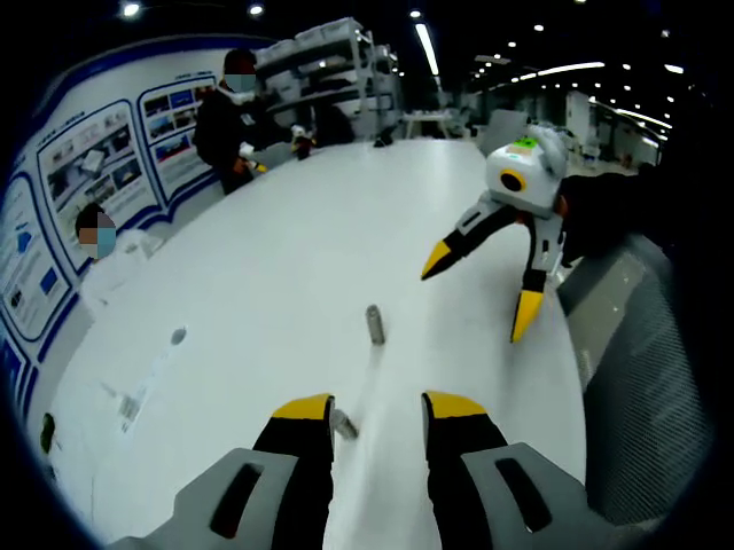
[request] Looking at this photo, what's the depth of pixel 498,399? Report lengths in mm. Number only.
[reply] 205
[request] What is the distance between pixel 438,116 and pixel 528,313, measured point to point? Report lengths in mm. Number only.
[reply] 5440
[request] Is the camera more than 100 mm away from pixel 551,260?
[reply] Yes
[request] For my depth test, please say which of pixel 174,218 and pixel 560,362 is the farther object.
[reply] pixel 174,218
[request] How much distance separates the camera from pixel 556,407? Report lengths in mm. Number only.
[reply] 177
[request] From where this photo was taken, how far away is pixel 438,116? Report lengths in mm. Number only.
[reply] 4156
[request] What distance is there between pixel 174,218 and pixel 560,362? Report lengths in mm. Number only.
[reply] 2425
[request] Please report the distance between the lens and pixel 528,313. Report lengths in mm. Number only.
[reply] 188
